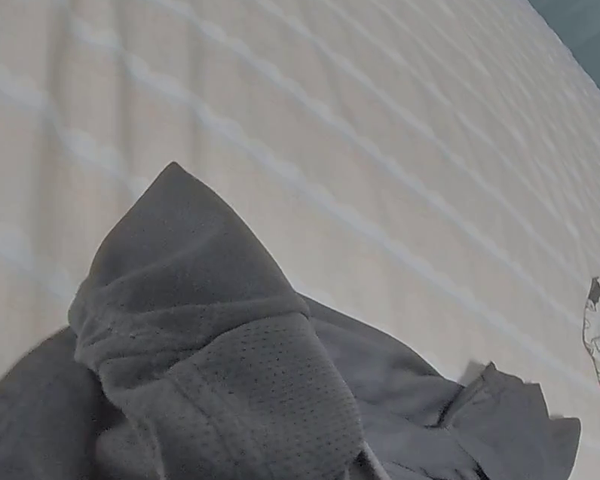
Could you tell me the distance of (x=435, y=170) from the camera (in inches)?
15.22

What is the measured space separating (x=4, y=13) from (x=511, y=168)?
1.844 ft

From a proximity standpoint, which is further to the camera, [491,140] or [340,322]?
[491,140]

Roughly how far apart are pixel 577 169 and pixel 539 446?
55.1 centimetres

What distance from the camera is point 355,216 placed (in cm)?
31.2

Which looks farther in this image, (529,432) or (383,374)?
(529,432)

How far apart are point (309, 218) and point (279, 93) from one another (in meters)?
0.110

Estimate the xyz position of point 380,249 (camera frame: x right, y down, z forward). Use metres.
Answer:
(0.065, 0.007, 0.315)

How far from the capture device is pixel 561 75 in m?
0.803

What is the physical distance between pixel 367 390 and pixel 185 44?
289 mm

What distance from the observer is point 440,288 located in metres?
0.338

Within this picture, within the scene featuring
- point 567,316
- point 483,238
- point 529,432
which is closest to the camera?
point 529,432

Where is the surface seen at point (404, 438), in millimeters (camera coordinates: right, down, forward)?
(74, 144, 258)

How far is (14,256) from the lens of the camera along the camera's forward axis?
183 mm

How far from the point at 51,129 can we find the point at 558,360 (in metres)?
0.553

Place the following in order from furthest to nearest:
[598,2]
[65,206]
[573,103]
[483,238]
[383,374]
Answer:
[598,2] > [573,103] > [483,238] > [383,374] > [65,206]

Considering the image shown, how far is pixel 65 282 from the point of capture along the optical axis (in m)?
0.193

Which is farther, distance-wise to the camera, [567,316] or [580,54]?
[580,54]

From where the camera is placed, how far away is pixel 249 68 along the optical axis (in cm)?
30.3

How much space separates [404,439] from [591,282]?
1.546 feet

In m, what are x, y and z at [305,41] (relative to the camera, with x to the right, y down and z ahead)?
(0.004, -0.189, 0.349)

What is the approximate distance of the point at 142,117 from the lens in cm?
24.4

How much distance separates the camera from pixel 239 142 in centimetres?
27.7
